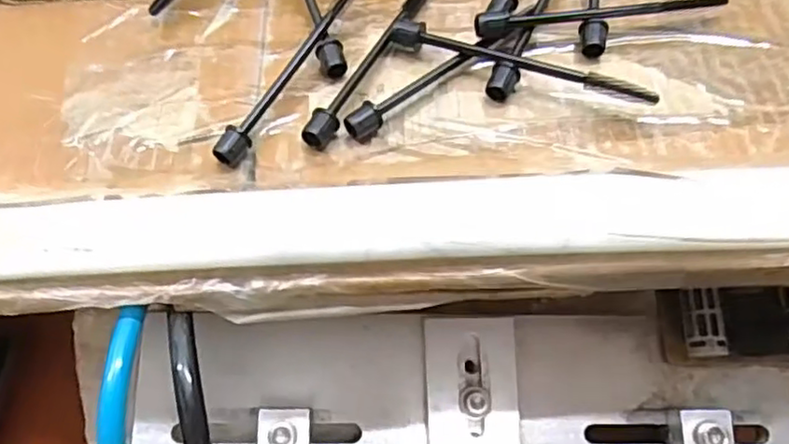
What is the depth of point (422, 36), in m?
0.243
